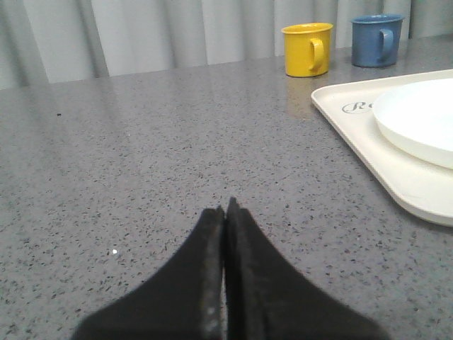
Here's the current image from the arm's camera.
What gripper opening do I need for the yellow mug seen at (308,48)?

That'd be about 2.7 inches.

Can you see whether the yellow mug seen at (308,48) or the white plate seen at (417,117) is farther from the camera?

The yellow mug, it's more distant.

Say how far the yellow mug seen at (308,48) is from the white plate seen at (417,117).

They're about 8.6 inches apart.

